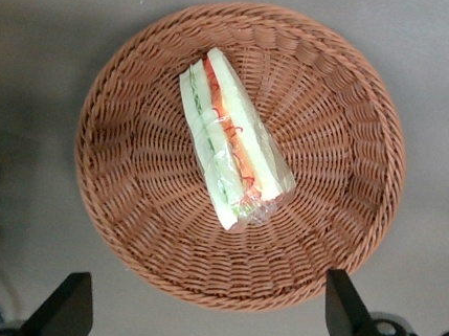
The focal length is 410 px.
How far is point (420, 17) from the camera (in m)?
0.379
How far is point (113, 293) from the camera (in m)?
0.460
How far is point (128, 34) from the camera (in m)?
0.386
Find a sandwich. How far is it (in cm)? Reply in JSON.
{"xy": [231, 139], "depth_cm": 31.5}
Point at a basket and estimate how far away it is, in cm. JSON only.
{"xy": [130, 175], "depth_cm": 40.7}
